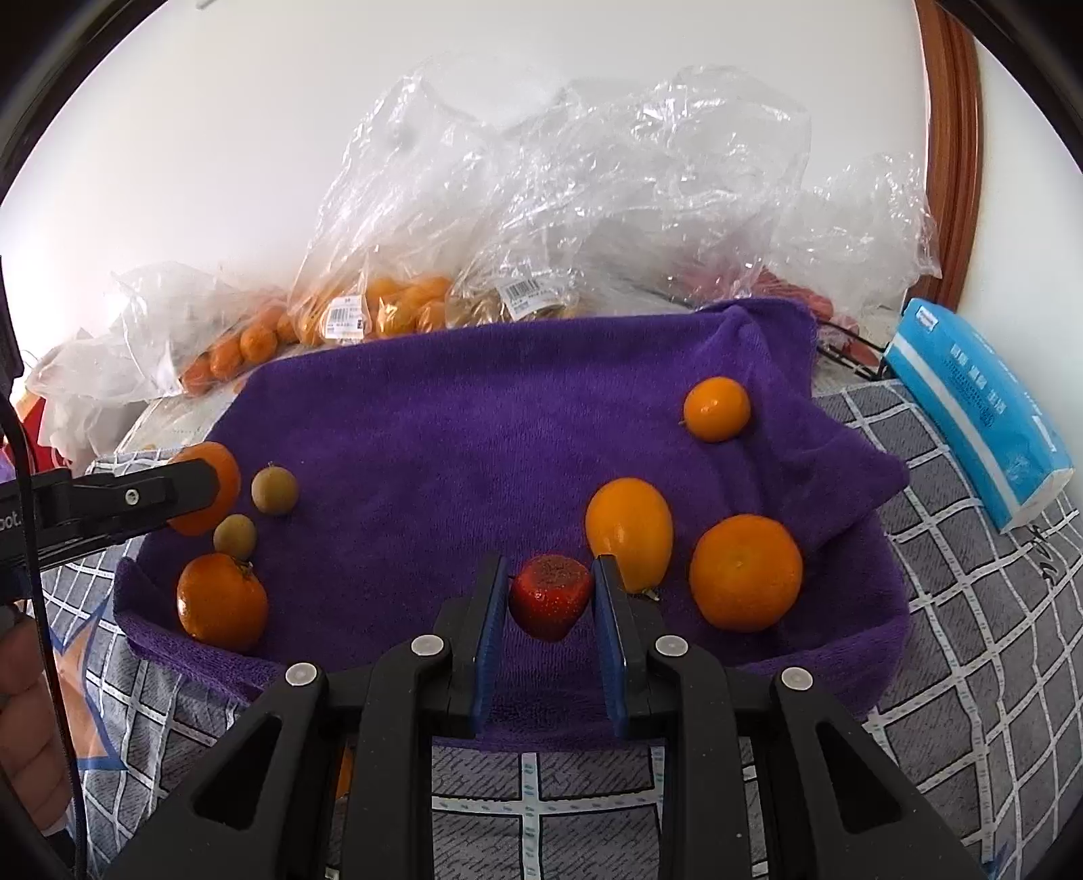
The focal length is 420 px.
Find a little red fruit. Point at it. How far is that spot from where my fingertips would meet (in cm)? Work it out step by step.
Where the fingertips would meet: pixel (552, 575), depth ≈ 12.9 cm
Little red fruit: pixel (550, 591), depth ≈ 10.3 cm
Ahead = object depth - fingertip depth = 10.3 - 12.9 = -2.6 cm
Right of the fingertips ≈ -0.1 cm
Down from the fingertips ≈ -0.3 cm
Distance = √(ahead² + right² + down²) = √((-2.6)² + (-0.1)² + (-0.3)²) = 2.6 cm
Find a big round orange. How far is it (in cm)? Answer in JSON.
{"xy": [746, 569], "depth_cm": 11.8}
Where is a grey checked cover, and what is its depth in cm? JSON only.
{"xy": [501, 814], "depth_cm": 9.7}
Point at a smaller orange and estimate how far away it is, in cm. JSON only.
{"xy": [716, 407], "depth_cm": 18.5}
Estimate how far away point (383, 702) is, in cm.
5.9
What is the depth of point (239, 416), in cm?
21.2
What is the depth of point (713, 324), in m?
0.229
